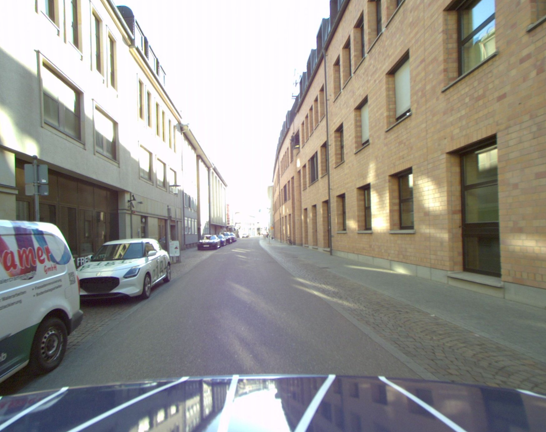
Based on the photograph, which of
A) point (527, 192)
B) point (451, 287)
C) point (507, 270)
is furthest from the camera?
point (451, 287)

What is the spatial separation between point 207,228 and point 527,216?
36.9m

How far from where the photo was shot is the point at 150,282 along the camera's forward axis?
6.86 metres

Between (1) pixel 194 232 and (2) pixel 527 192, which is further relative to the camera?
(1) pixel 194 232

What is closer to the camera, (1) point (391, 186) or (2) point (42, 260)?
(2) point (42, 260)

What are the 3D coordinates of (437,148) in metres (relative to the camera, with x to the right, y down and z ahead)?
(4.38, -1.81, 8.61)

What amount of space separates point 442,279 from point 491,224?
1.82 m

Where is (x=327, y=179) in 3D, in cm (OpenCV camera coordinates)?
(326, -223, 1885)

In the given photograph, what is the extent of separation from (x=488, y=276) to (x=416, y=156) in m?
3.95

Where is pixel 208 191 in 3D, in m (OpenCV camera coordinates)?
(-9.91, -3.61, 41.73)

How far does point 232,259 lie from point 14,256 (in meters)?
14.2

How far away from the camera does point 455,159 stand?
8251 mm

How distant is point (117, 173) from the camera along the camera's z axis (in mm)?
12908

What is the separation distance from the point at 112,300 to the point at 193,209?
1002 inches

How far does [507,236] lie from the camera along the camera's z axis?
6.50 metres

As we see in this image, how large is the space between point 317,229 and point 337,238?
588 cm

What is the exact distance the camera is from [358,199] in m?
14.2

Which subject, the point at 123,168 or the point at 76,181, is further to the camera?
the point at 123,168

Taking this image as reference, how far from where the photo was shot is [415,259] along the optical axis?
9600 mm

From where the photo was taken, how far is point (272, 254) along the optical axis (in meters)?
20.5

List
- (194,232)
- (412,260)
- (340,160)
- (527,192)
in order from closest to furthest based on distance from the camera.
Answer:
(527,192) → (412,260) → (340,160) → (194,232)

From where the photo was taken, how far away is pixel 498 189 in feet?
22.3

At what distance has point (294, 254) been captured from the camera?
20.7 m
